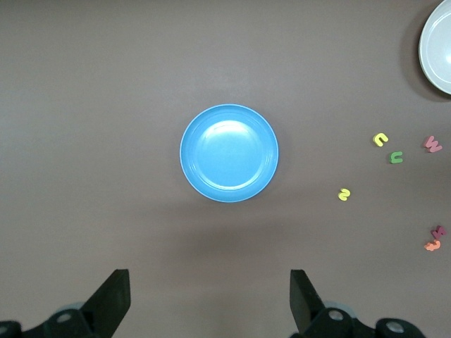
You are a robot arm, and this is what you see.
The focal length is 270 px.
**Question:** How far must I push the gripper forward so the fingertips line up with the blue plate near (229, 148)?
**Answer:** 0.406 m

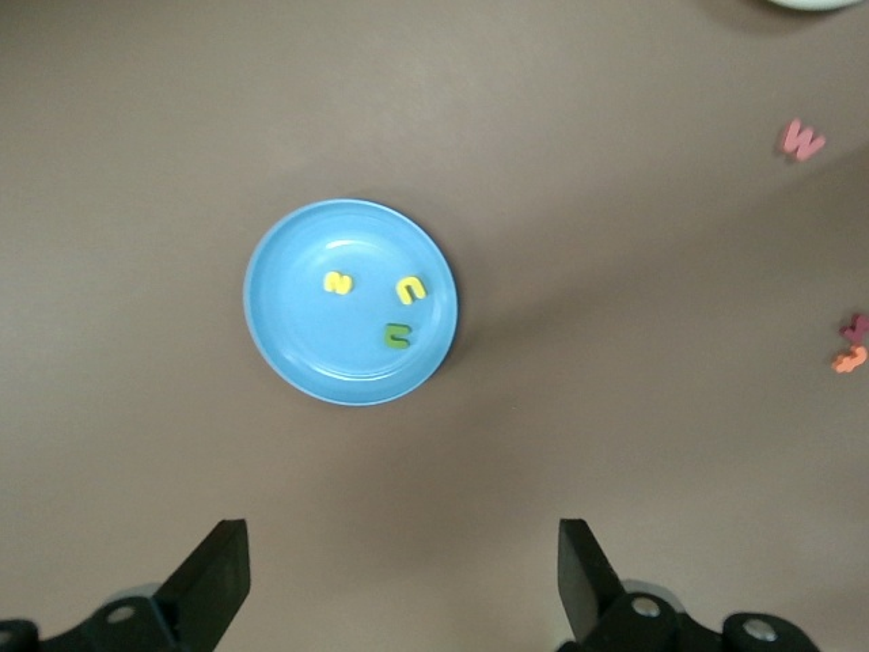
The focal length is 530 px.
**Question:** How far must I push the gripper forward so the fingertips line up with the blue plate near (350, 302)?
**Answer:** 0.347 m

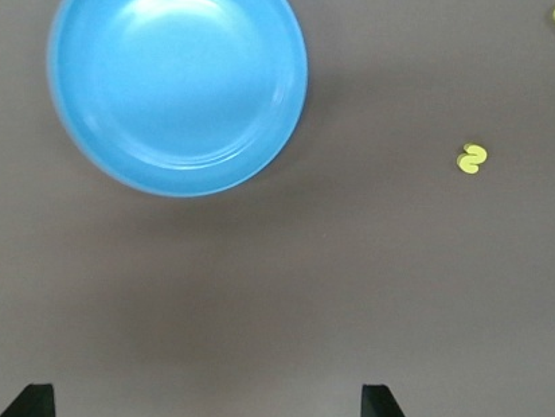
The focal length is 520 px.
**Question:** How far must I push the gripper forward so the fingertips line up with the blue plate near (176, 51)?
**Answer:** 0.263 m

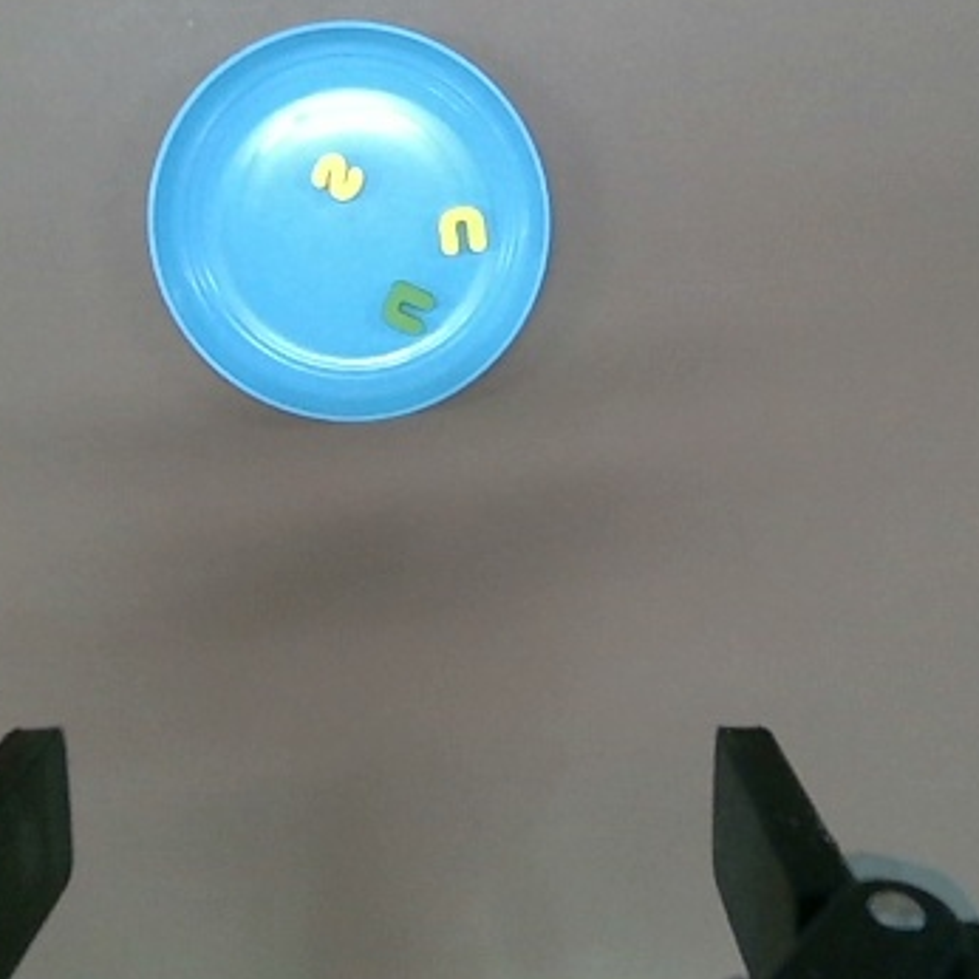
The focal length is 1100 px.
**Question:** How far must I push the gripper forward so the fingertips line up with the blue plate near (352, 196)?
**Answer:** 0.399 m

